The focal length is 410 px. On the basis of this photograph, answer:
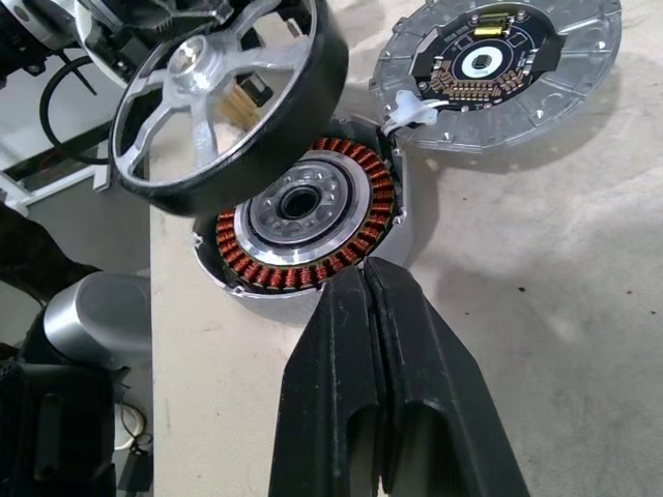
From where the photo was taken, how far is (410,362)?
0.063m

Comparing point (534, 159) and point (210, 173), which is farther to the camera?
point (534, 159)

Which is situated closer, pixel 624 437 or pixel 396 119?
pixel 624 437

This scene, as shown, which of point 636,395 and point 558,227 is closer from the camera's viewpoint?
point 636,395

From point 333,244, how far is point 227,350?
0.072 m

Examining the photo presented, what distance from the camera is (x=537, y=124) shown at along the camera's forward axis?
142 millimetres

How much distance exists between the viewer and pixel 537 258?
0.507ft

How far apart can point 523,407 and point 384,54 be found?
15.5 cm

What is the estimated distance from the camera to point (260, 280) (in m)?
0.158

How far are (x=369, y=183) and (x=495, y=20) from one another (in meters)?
0.089

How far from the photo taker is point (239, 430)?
0.534 ft

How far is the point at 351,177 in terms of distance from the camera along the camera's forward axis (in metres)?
0.169

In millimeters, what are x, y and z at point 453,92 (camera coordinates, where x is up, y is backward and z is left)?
(64, -166, -51)

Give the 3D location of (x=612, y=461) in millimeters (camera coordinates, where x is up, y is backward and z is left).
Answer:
(-63, -119, -84)

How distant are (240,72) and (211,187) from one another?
2.00 inches

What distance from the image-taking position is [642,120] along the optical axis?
170mm

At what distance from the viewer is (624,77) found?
0.184 metres

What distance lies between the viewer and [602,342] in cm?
13.5

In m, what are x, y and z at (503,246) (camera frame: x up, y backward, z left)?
(0.001, -0.161, -0.070)

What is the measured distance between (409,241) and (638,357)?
0.276 ft

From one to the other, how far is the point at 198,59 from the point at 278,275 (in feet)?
0.266
